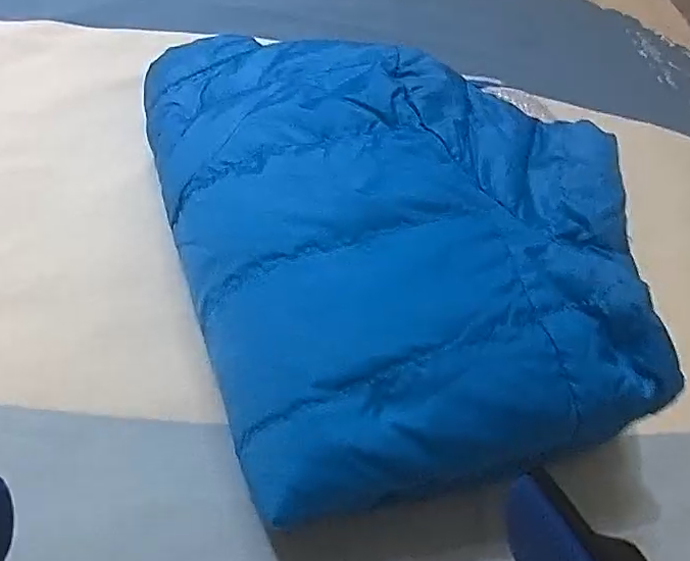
Estimate the true distance between pixel [53, 323] and pixel [526, 330]. In millimeters, please. Format: JSON Answer: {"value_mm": 244}
What's the depth of pixel [395, 233] in this frame in millimeters? Format: JSON Answer: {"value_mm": 318}
between pixel [53, 323] and pixel [550, 10] which is further from camera
Format: JSON Answer: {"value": "pixel [550, 10]"}
For this image, is pixel [581, 89] less than 1000 mm away from the camera? Format: JSON Answer: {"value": true}
Estimate how far from the lens pixel [526, 330] is. In millimeters, please. Format: JSON Answer: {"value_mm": 293}
Is pixel [622, 63] located more distant from the camera compared to pixel [398, 279]? Format: JSON Answer: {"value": true}
